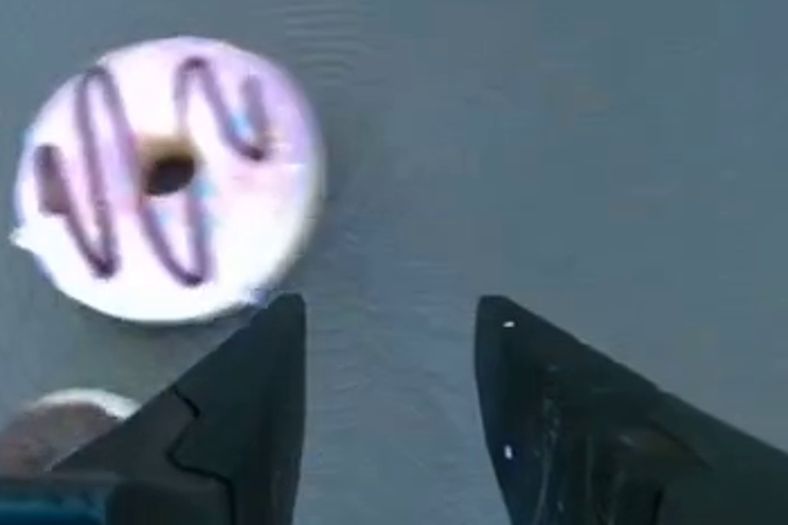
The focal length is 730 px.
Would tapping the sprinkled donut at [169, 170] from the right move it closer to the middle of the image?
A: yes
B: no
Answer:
B
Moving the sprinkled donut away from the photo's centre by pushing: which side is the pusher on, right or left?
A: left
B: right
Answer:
B
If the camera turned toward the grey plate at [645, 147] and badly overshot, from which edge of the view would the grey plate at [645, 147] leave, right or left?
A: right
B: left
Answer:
B
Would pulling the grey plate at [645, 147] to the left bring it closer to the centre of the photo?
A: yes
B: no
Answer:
A
